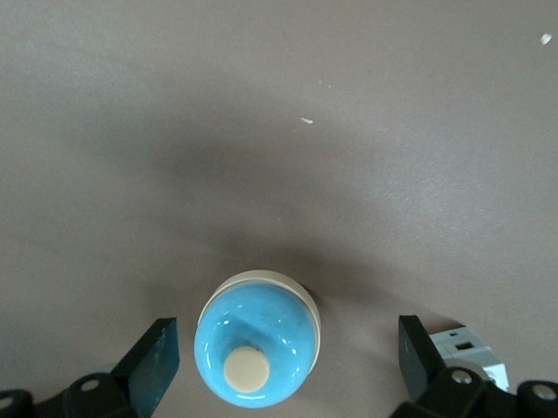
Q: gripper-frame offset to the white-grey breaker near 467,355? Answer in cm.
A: 8.0 centimeters to the right, 1.6 centimeters down and 0.1 centimeters forward
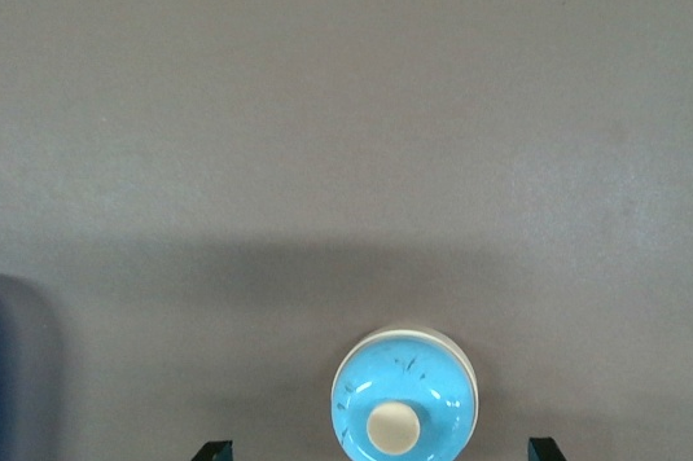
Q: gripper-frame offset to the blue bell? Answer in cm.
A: 0.8 centimeters to the right, 0.6 centimeters up and 2.2 centimeters forward
